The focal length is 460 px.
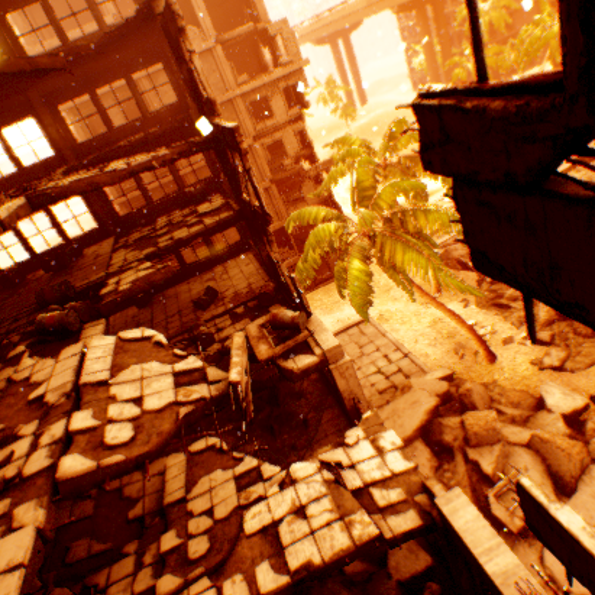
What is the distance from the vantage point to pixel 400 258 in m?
19.1

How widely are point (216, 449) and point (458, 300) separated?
2104 cm

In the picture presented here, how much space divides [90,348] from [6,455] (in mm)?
2894

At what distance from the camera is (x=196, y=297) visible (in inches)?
706

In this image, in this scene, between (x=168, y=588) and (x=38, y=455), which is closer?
(x=38, y=455)

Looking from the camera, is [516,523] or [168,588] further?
[516,523]

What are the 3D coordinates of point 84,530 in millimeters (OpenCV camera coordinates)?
(-4681, 5117, 10007)

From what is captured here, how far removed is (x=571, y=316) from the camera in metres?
2.38

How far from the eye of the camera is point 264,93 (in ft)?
101

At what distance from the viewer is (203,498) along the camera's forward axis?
944cm

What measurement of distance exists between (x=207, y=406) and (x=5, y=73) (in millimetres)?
9456

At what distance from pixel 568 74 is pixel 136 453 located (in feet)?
21.6

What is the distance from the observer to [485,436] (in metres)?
16.5

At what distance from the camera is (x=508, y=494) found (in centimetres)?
1518

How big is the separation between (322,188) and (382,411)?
1528 centimetres

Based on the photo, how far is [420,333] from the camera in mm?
26972

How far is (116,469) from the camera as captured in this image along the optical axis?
6429 millimetres

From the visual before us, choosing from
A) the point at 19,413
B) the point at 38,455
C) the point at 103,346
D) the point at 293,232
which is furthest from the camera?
the point at 293,232

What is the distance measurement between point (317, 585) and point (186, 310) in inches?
431

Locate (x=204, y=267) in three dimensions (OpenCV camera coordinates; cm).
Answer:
(-407, -133, 2014)

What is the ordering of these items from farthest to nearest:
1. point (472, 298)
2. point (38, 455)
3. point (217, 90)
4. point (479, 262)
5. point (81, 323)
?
1. point (217, 90)
2. point (472, 298)
3. point (81, 323)
4. point (38, 455)
5. point (479, 262)

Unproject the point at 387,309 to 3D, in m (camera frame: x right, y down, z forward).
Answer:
(5.84, 0.76, 30.51)
